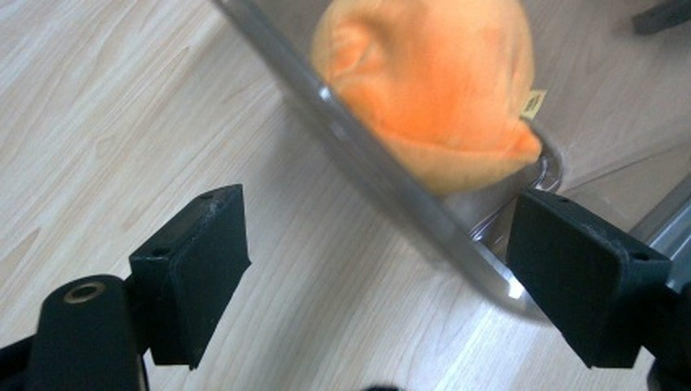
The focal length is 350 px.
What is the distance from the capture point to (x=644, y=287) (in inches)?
2.52

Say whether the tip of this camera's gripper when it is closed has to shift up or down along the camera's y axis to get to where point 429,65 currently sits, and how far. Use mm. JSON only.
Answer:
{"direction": "up", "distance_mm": 64}

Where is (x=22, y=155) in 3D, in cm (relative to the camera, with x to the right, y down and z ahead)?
(-24.8, -3.1, 27.0)

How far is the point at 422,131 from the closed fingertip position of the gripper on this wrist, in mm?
63

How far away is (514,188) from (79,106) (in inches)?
13.35

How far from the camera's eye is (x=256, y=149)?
0.861 feet

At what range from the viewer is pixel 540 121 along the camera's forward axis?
25.9cm

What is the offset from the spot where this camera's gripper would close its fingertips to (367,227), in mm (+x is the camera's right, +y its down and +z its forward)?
(6, 16, 131)

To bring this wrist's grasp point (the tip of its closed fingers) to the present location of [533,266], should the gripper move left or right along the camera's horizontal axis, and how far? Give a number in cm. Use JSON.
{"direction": "right", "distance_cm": 3.8}

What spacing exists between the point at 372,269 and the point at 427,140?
0.11 meters

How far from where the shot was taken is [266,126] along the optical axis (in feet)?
0.88

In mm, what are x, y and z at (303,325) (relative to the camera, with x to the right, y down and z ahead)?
(-26, 84, 228)

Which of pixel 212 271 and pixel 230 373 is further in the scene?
pixel 230 373

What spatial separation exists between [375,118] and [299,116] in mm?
121

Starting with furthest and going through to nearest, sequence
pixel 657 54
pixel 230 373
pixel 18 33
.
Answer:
pixel 18 33 > pixel 657 54 > pixel 230 373

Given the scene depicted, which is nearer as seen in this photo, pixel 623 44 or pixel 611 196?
pixel 611 196

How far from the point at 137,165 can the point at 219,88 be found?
8.5 centimetres

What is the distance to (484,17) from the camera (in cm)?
15.4

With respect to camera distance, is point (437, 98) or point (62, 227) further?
point (62, 227)

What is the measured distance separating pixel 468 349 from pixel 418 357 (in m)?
0.03

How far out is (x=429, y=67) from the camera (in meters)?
0.15

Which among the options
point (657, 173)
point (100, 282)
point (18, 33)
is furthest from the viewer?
point (18, 33)

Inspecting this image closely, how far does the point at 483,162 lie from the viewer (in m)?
0.17

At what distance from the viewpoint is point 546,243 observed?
8.5 centimetres

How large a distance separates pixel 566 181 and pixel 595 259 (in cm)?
20.7

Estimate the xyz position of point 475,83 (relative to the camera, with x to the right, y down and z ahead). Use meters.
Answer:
(0.058, -0.049, 0.154)

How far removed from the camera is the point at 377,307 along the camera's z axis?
22.9cm
